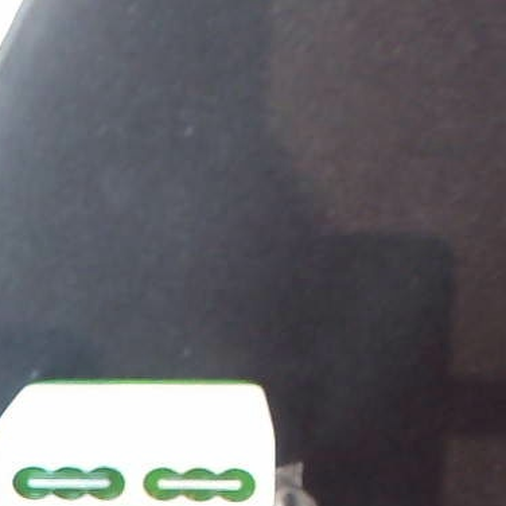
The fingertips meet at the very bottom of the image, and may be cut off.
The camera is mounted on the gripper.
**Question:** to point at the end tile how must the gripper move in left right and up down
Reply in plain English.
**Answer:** Move 0.0 inches left and 0.1 inches up to align with the end tile.

